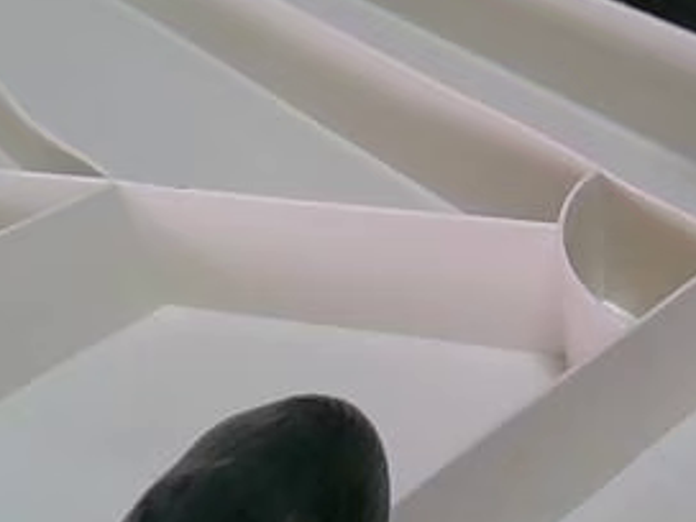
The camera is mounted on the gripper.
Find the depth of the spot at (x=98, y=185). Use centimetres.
The spot at (x=98, y=185) is at a depth of 23.2cm.

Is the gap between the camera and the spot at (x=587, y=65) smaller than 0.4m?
yes

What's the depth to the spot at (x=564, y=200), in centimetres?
From the viewpoint of this photo, the spot at (x=564, y=200) is 21.2cm away.

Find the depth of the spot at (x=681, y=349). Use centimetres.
The camera is separated from the spot at (x=681, y=349) by 16.8cm.

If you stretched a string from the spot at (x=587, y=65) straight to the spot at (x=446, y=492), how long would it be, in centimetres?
distance from the spot at (x=587, y=65) to the spot at (x=446, y=492) is roughly 14.2cm

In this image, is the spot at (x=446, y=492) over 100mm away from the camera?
yes

